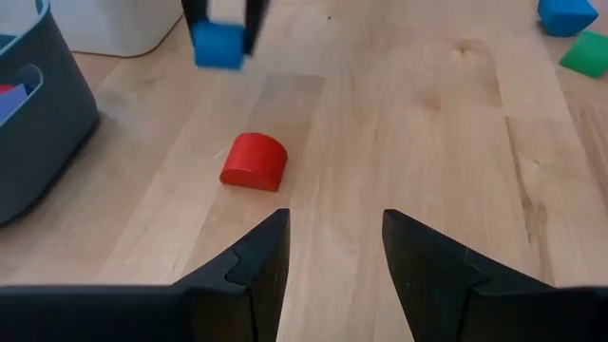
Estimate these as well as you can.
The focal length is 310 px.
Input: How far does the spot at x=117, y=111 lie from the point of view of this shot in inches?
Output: 9.6 inches
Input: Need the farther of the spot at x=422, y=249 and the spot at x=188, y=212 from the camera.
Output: the spot at x=188, y=212
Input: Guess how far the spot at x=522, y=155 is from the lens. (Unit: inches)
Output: 8.2 inches
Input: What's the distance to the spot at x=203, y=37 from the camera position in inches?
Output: 7.5 inches
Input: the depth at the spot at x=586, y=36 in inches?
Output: 9.8 inches
